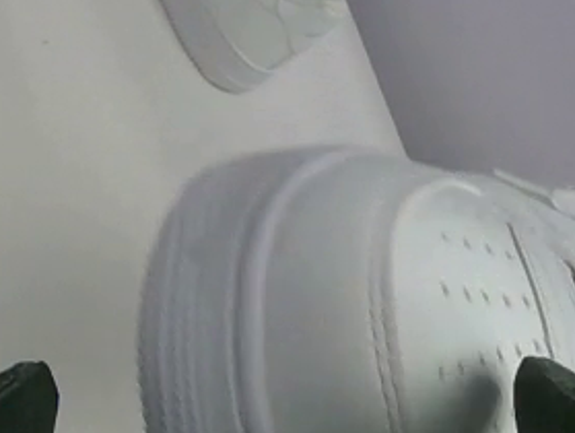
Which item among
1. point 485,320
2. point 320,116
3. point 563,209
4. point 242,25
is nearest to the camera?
point 485,320

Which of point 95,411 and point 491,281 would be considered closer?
point 491,281

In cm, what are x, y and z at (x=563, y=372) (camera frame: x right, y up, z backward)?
(4.6, -2.6, -13.2)

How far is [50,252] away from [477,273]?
33.7 cm

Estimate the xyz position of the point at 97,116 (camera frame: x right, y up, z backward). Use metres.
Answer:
(-0.123, 0.064, -0.527)

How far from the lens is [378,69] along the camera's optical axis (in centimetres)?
94.2

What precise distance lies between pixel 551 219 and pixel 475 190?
30 mm

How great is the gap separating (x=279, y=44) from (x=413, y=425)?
0.517 meters

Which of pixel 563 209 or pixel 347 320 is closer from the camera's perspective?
pixel 347 320

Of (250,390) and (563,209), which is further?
(563,209)

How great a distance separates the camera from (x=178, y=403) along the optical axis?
0.140m

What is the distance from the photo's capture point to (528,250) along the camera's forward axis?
0.584ft

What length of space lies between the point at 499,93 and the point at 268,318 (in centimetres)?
76.7

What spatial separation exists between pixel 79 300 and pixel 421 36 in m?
0.583

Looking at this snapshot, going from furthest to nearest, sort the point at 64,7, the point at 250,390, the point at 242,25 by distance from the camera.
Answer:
the point at 242,25 > the point at 64,7 > the point at 250,390

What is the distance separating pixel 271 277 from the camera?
5.52 inches

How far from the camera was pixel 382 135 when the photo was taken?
83.1 centimetres

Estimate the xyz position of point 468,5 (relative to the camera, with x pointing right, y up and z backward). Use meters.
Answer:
(0.193, 0.223, -0.876)

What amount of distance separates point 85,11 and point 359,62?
0.369m

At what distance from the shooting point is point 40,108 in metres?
0.492

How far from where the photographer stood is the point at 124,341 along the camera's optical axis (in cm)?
46.5

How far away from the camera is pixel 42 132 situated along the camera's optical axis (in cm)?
48.4

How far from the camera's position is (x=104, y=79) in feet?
1.792
